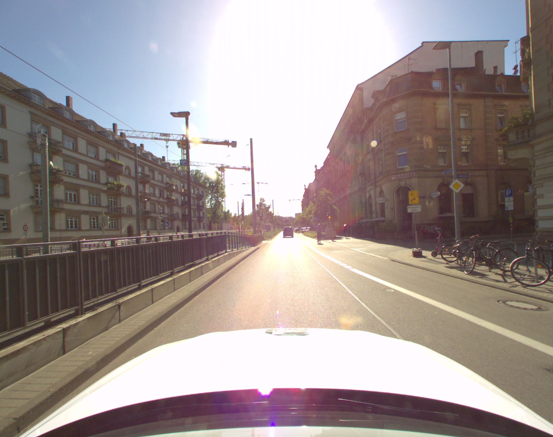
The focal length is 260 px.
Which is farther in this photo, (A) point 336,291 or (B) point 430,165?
(B) point 430,165

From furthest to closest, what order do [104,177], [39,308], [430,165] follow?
[104,177] → [430,165] → [39,308]

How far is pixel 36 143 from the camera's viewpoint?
320cm

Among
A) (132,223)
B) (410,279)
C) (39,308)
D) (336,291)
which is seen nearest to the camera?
(39,308)

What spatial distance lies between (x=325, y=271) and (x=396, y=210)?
1921 centimetres

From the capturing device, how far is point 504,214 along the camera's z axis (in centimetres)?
2387

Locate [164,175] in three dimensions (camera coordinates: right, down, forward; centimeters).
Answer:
(-2343, -879, 5665)

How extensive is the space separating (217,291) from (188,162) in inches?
160

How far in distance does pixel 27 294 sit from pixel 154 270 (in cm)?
266

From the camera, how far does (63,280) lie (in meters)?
3.29

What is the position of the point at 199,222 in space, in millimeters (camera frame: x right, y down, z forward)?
(-22250, 1302, 77084)

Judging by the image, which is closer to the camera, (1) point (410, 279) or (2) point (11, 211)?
(1) point (410, 279)

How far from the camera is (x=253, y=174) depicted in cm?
2474

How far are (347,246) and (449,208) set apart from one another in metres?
13.3

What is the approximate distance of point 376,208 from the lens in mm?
29631

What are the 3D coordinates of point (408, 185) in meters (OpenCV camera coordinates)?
(12.32, -3.05, 24.46)

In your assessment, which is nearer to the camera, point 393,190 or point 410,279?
point 410,279

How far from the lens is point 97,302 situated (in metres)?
3.90

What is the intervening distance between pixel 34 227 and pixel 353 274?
33.0 meters

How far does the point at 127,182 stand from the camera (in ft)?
143

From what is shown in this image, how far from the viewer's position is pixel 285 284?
22.6ft

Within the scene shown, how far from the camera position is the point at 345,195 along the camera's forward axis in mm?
42615

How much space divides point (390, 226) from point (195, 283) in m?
22.2
